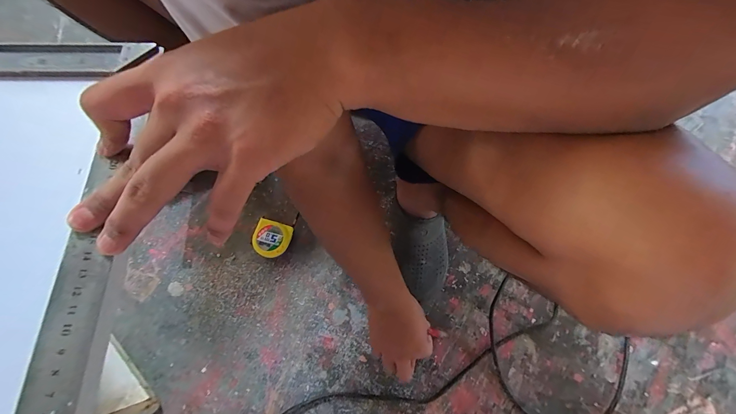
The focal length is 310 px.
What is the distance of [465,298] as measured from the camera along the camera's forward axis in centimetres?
57.8

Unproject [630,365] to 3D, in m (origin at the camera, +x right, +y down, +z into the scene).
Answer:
(0.452, 0.273, 0.542)

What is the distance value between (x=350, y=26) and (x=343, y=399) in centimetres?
54.3

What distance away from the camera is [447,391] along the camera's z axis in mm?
525

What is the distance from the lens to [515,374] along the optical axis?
536mm

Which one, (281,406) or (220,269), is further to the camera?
(220,269)

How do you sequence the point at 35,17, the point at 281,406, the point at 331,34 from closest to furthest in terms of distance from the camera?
1. the point at 331,34
2. the point at 281,406
3. the point at 35,17

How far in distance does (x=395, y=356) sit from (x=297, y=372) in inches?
7.14

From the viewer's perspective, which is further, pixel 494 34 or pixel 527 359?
pixel 527 359

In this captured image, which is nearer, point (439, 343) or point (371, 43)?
point (371, 43)

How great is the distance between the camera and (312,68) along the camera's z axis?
16.1 centimetres

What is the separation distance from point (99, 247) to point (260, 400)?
447 millimetres

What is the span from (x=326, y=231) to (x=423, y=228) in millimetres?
209

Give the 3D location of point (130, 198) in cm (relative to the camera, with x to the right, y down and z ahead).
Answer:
(-12.2, -0.4, 16.2)

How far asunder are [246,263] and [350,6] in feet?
1.714

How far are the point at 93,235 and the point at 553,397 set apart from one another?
655mm

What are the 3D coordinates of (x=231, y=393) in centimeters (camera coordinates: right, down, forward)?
(-22.5, 30.8, 52.0)

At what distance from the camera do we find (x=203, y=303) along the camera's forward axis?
22.39 inches

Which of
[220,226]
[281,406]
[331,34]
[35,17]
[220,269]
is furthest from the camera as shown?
[35,17]

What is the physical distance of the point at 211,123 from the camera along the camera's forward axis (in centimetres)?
15.4

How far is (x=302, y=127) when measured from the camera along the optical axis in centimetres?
16.7

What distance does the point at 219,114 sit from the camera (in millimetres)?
154

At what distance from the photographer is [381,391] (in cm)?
52.3
